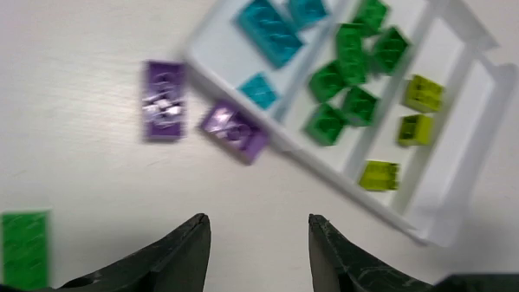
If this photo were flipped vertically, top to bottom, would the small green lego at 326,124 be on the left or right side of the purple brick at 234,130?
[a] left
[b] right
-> b
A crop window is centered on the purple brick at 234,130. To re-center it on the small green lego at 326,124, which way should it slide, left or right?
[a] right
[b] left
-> a
